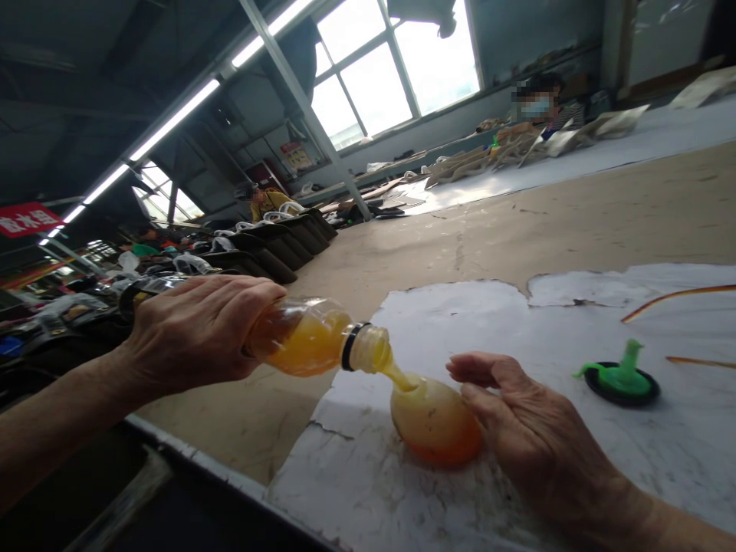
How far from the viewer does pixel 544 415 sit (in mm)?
142

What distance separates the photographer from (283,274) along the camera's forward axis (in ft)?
2.29

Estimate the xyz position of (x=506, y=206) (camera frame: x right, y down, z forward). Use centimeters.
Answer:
(36.3, -24.0, 65.8)

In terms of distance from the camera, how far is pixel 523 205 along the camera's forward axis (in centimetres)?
62.7

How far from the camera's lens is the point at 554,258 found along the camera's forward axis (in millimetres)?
392

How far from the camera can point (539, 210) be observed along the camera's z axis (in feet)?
1.87

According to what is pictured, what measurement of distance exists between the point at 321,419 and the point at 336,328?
0.19 meters

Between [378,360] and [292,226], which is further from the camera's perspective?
[292,226]

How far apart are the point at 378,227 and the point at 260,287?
76.3 cm

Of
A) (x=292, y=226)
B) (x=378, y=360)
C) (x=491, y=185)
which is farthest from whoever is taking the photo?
(x=491, y=185)

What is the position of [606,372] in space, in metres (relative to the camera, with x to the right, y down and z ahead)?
(0.188, 0.101, 0.200)

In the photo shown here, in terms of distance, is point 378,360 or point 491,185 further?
point 491,185

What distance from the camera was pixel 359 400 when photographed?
0.883 feet

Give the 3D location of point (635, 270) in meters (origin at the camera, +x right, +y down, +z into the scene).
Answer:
(0.331, -0.010, 0.317)

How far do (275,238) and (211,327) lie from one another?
26.25 inches

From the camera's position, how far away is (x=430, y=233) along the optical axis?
2.193ft

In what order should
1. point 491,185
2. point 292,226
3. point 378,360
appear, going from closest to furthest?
point 378,360
point 292,226
point 491,185

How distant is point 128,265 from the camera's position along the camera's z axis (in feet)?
8.02

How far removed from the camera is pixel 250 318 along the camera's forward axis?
151 millimetres

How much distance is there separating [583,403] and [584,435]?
80 millimetres

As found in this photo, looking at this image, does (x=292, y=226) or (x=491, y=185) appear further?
(x=491, y=185)

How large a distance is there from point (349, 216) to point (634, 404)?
1058 millimetres

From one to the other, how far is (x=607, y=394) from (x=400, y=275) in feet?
1.22
